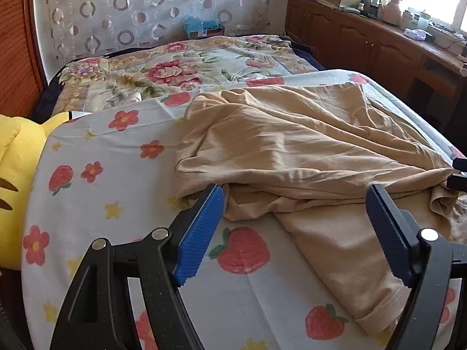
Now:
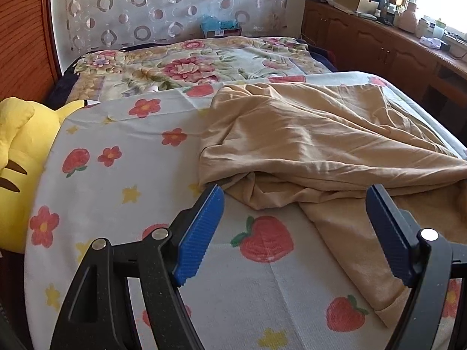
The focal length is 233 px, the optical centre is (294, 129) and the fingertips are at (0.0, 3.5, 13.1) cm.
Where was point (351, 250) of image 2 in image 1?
[328, 259]
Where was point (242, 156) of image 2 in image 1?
[216, 167]
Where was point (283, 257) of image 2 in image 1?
[260, 268]
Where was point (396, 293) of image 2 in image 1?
[376, 301]
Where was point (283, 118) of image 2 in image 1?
[256, 126]
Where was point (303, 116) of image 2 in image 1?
[276, 122]
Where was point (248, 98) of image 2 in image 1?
[220, 106]
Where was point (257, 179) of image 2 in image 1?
[231, 190]
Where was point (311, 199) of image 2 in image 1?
[286, 209]
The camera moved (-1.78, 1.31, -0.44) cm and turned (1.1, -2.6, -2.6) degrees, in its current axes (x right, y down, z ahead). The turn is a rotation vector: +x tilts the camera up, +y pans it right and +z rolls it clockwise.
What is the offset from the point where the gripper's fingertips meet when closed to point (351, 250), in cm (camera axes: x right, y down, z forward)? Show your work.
Match in image 1: (328, 259)
Lens distortion: too large to triangulate
Depth ≈ 18.3 cm
Right of the camera ≈ 5.2 cm
Down from the camera ≈ 10.8 cm
Offset = (right, down, depth) - fingertips = (5.2, 10.8, 18.3) - (0.0, 3.5, 13.1) = (5.2, 7.3, 5.2) cm
Between the fingers? no
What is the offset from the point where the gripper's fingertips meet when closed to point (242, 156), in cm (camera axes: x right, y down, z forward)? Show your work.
Match in image 1: (216, 167)
Lens distortion: too large to triangulate
Depth ≈ 23.3 cm
Right of the camera = (x - centre x) * depth / focal length = (242 - 294) * 23.3 / 233 = -5.2 cm
Down from the camera = (y - centre y) * depth / focal length = (156 - 129) * 23.3 / 233 = 2.7 cm
Offset = (right, down, depth) - fingertips = (-5.2, 2.7, 23.3) - (0.0, 3.5, 13.1) = (-5.2, -0.8, 10.2) cm
Between the fingers? no
